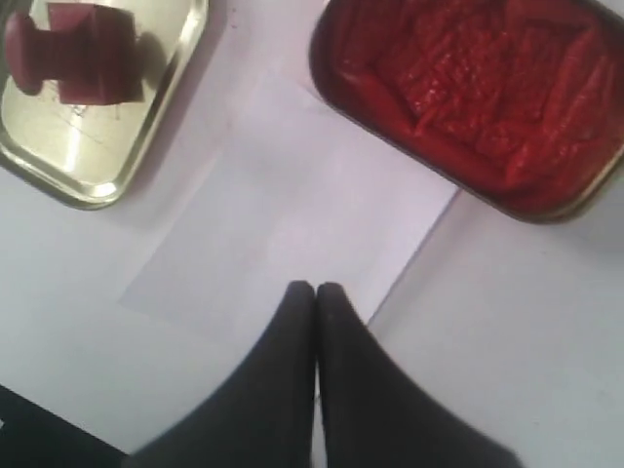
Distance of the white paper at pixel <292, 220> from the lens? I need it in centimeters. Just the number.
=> 24
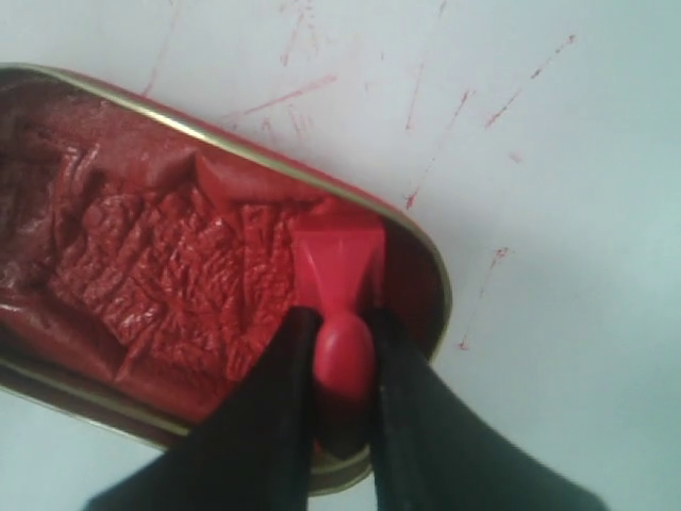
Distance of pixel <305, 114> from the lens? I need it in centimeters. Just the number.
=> 16
